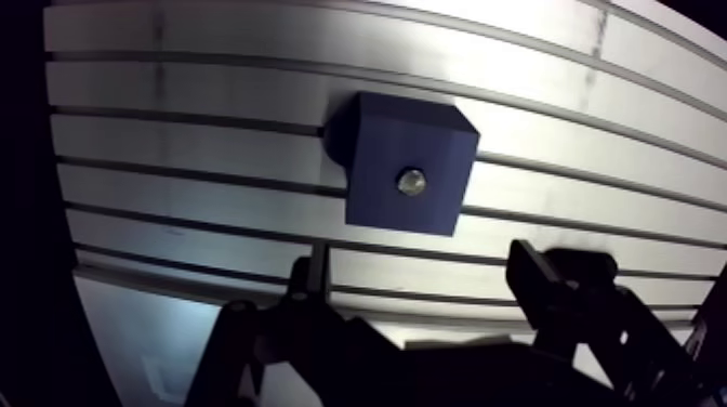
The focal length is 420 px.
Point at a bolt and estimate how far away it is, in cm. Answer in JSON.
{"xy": [412, 181], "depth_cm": 25.5}
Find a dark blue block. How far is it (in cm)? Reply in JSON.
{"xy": [392, 133], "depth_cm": 24.4}
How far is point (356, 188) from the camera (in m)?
0.261
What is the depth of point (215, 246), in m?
0.369
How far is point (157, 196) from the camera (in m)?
0.346
